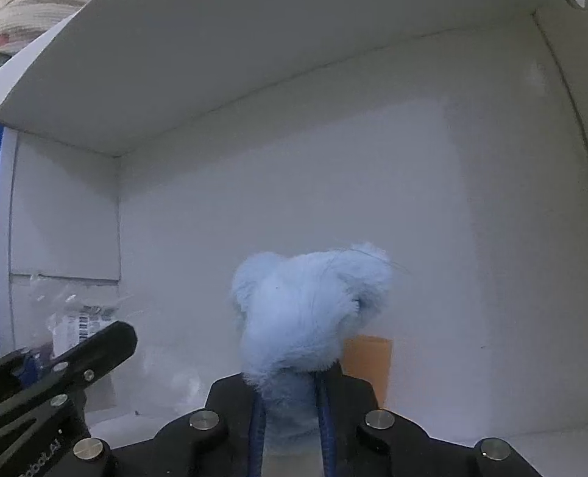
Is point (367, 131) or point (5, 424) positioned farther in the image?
point (367, 131)

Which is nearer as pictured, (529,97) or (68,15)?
(529,97)

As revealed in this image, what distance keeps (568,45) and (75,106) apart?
289 millimetres

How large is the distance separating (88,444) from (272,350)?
0.055 m

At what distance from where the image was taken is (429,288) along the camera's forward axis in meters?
0.168

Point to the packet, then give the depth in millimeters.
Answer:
[77,326], 160 millimeters

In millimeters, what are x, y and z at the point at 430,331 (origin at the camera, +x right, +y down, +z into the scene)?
(65, 44, 165)

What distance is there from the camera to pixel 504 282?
5.97 inches

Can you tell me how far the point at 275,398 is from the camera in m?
0.099

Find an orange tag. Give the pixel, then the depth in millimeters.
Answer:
[369,362], 170 millimeters

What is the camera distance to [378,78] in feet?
0.628

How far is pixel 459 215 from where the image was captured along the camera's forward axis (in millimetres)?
165

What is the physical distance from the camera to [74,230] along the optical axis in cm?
24.9

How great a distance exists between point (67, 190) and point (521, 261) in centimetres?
29.8

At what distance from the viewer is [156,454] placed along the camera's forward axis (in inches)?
2.53

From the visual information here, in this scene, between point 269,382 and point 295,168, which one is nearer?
point 269,382

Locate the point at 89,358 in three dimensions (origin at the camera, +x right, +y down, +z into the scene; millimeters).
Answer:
(-89, 51, 139)

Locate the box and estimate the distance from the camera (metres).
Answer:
(357, 137), 0.194 metres

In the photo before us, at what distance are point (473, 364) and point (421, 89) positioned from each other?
141mm

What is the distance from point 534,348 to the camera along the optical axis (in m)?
0.140
